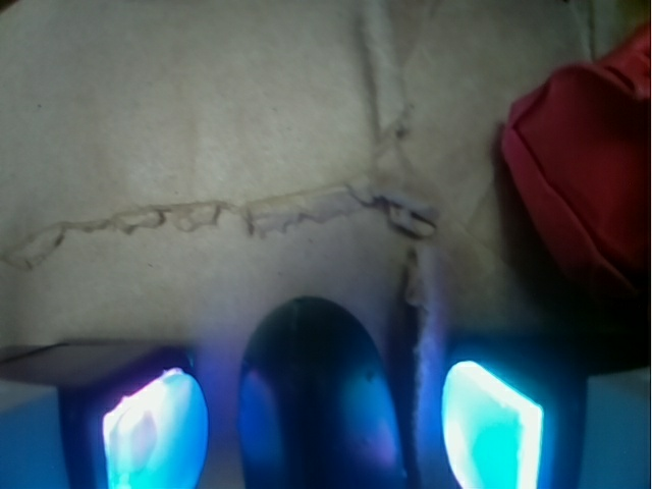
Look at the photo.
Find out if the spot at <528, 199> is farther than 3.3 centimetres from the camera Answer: Yes.
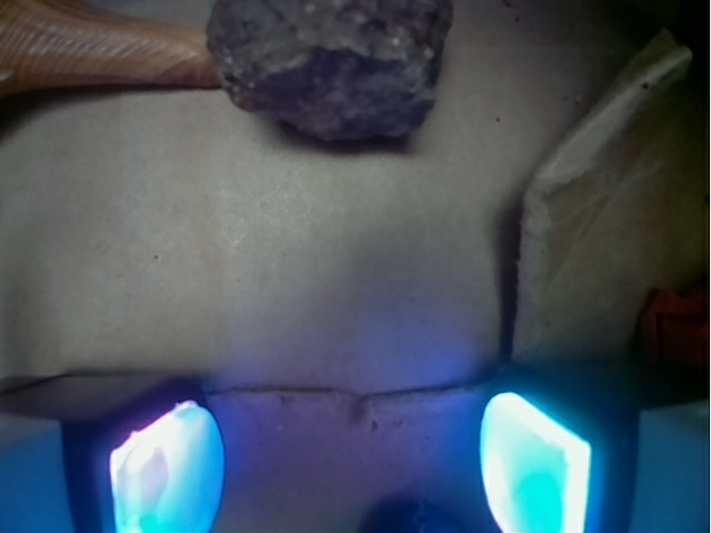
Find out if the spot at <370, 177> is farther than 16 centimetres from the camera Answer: No.
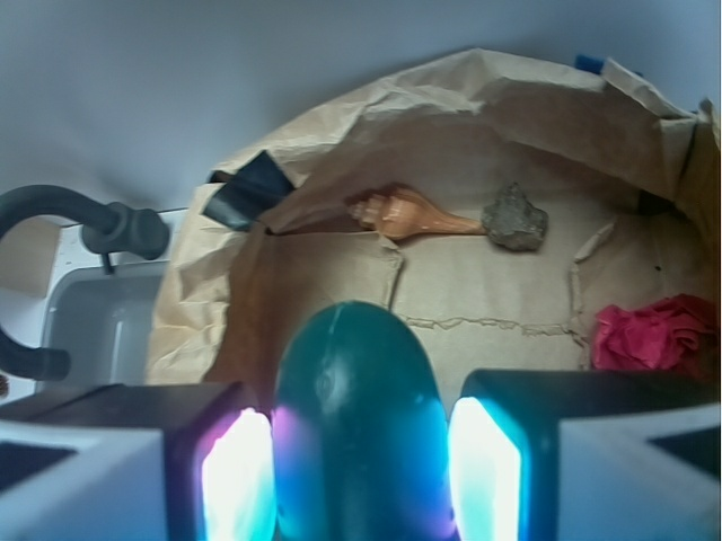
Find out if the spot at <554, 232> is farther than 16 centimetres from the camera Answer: Yes.
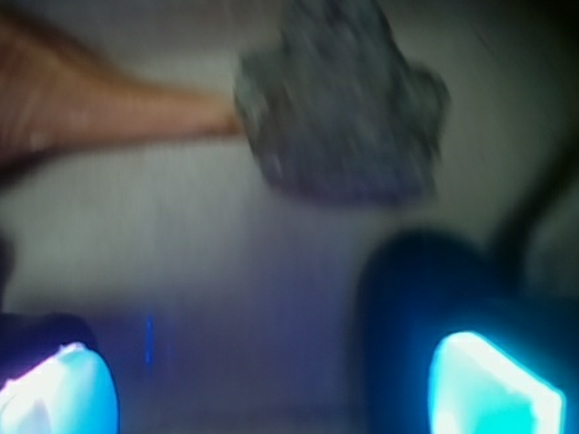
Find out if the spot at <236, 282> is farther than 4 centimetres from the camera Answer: Yes.
